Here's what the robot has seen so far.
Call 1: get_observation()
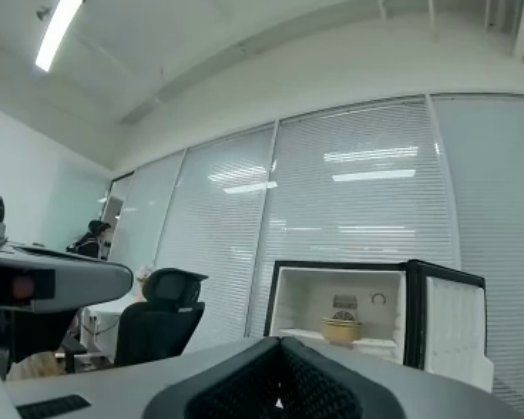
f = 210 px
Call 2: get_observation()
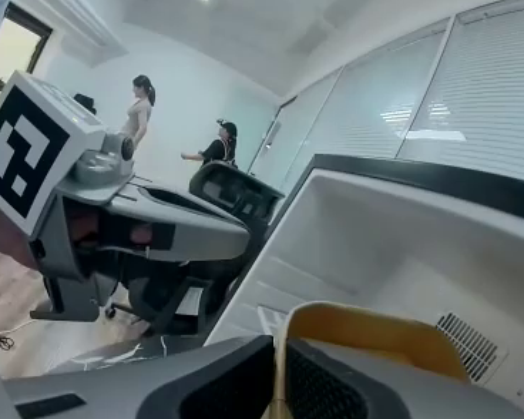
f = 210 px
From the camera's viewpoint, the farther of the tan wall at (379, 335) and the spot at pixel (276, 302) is the spot at pixel (276, 302).
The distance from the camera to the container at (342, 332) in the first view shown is 0.58 m.
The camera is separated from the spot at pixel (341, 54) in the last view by 1.84 m.
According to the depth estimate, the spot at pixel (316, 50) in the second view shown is 2.88 m from the camera.
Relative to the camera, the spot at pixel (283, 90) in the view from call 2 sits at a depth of 3.58 m.
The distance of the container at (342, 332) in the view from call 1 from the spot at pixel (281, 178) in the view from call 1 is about 1.05 m.
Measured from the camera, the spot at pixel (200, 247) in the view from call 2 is 0.15 m away.
